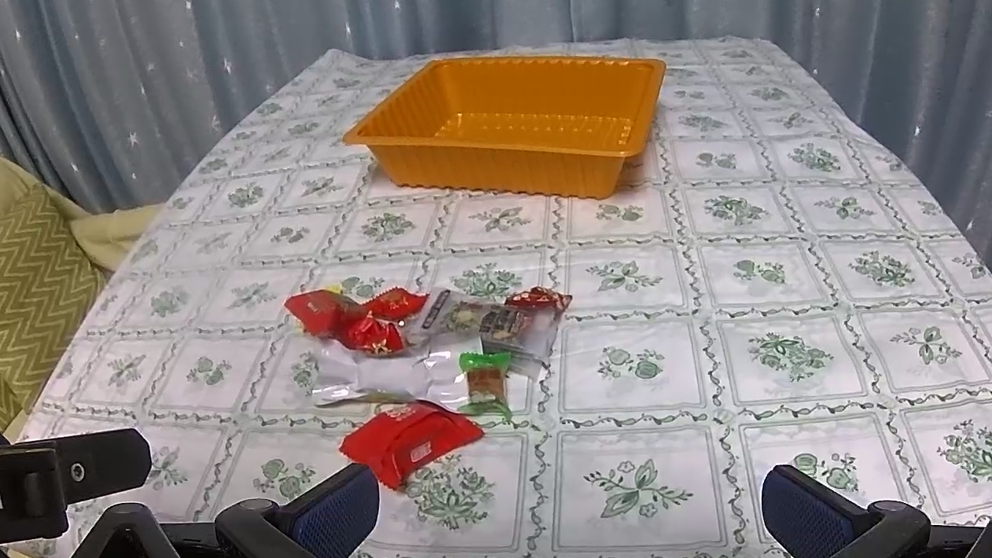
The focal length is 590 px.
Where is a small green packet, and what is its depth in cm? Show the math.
Location: (483, 368)
Opposite edges: (484, 353), (484, 412)
Span in the image = 412 − 353 = 59 px
True span ≈ 3.5 cm
Distance = focal length × true span / span in the image = 590 × 3.5 / 59 = 35.0 cm
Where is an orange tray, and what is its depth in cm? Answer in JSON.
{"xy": [556, 126], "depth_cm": 61.5}
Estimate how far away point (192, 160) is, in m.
1.044
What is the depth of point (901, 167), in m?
0.528
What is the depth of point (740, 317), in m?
0.386
